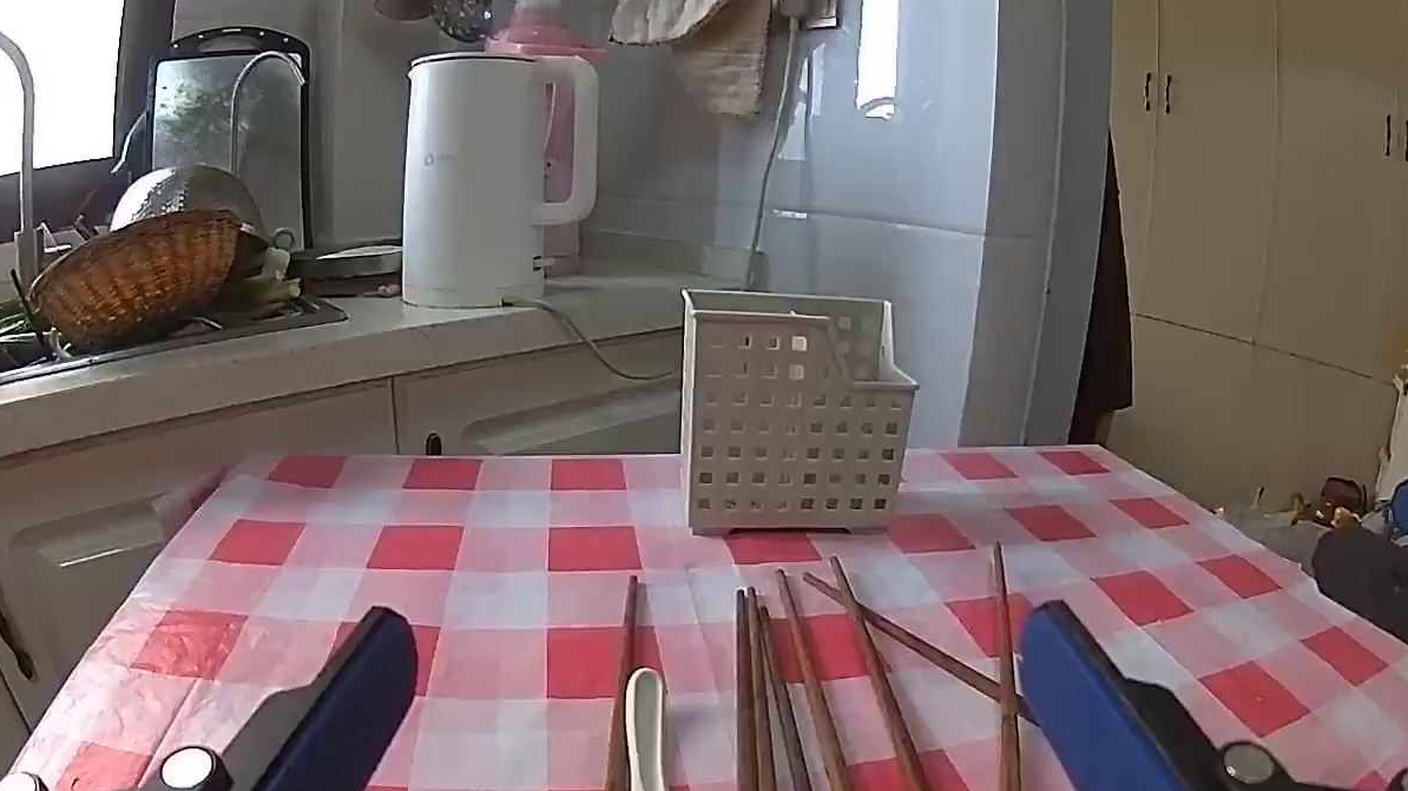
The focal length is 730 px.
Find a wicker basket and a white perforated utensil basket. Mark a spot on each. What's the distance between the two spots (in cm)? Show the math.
Wicker basket: pixel (142, 279), depth ≈ 44.4 cm
White perforated utensil basket: pixel (796, 396), depth ≈ 44.6 cm
Offset in the image plane ≈ 52.0 cm
Depth offset = 44.6 - 44.4 = 0.2 cm
Total distance = √(offset in the image plane² + depth offset²) = √(52.0² + 0.2²) = 52.0 cm
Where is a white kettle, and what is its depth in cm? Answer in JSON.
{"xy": [475, 216], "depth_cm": 64.4}
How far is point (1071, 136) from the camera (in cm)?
75.4
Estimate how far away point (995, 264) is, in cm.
70.3
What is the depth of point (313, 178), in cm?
93.4
